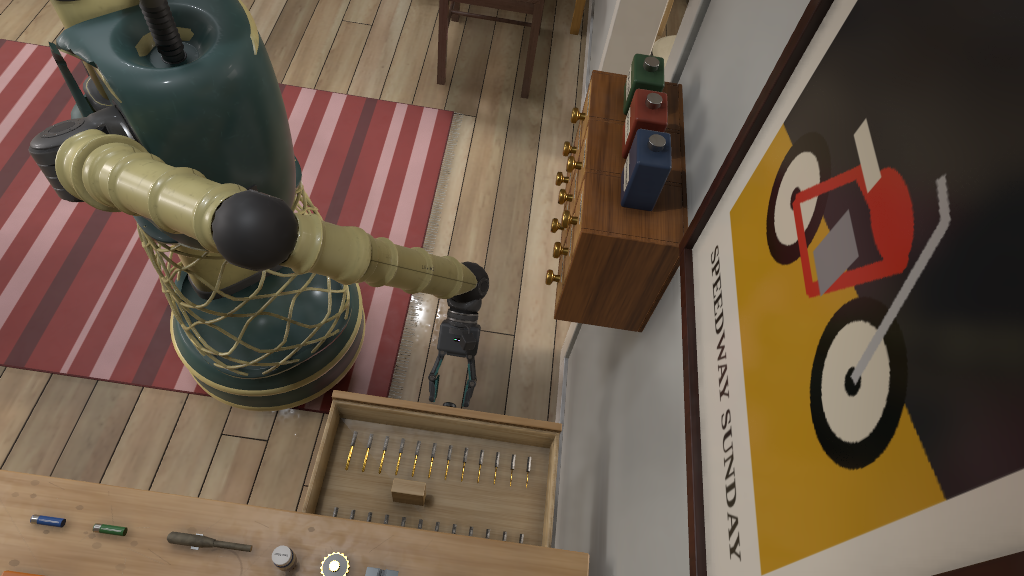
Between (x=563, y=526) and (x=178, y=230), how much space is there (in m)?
1.19

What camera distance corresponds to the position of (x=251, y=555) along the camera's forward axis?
108.5 centimetres

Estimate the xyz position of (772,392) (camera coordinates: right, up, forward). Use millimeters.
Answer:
(234, -94, 595)

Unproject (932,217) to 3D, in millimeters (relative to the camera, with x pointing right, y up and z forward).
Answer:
(260, 44, 410)

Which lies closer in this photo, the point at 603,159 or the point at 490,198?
the point at 603,159

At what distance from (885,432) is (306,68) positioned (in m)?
2.88

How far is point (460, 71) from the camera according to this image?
296.0cm

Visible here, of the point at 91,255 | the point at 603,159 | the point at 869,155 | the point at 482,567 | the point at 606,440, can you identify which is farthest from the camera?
the point at 91,255

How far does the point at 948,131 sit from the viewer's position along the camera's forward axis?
1.336ft

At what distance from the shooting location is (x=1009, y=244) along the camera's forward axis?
0.34 meters

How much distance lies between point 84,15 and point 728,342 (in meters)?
1.24

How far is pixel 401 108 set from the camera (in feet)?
9.15

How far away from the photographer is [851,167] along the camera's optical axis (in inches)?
20.35

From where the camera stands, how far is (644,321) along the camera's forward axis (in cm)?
114.8

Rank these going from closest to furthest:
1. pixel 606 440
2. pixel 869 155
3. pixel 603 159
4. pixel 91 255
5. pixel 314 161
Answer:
1. pixel 869 155
2. pixel 603 159
3. pixel 606 440
4. pixel 91 255
5. pixel 314 161

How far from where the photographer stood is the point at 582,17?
10.717ft

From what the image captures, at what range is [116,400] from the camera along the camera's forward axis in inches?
78.94

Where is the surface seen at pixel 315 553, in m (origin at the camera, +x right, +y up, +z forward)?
(-0.325, -0.439, 1.097)

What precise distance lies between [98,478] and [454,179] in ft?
5.06

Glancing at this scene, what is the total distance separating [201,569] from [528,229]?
1702 mm

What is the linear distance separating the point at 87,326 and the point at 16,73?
50.93 inches

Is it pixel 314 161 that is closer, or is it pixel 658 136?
pixel 658 136

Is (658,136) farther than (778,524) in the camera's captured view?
Yes
